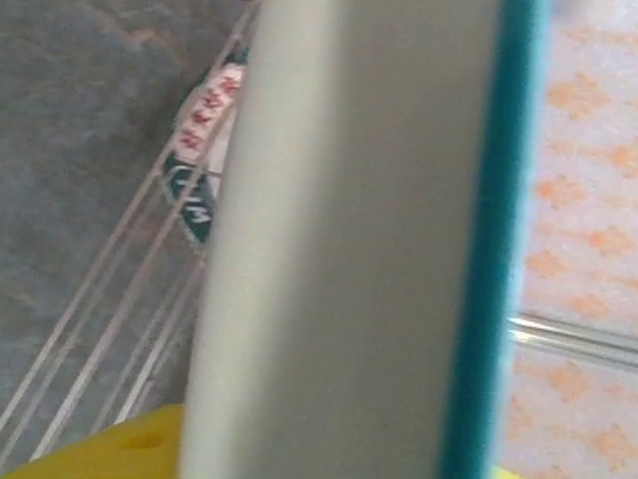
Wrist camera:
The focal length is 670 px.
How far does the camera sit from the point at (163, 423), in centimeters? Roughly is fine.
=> Close to 8 centimeters.
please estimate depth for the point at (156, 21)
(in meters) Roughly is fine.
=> I'd say 0.36 meters.
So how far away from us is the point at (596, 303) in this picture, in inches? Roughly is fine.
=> I'd estimate 36 inches.
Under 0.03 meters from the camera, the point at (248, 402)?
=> no
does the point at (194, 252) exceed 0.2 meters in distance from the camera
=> yes
